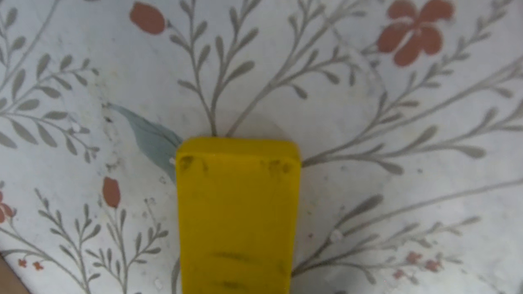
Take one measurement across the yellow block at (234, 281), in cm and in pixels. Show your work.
Real size ~ 3.0 cm
Opposite edges: (181, 281), (289, 281)
Size in the image = 289 - 181 = 108 px
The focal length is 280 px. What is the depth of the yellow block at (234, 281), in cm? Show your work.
Distance = focal length * real size / size in the image = 280 * 3.0 / 108 = 7.8 cm
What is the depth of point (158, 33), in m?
0.074
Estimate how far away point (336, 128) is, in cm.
7.3
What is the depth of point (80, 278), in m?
0.106
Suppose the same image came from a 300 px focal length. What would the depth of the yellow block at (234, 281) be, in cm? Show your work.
Distance = focal length * real size / size in the image = 300 * 3.0 / 108 = 8.3 cm
